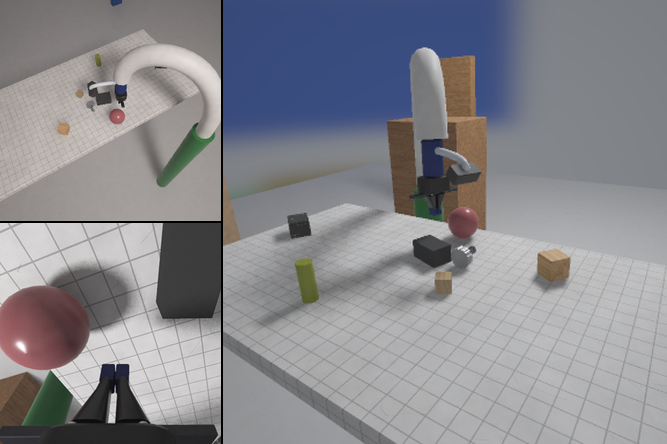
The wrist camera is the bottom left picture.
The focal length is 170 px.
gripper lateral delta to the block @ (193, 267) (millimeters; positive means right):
+55
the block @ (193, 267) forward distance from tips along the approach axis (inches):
1.2
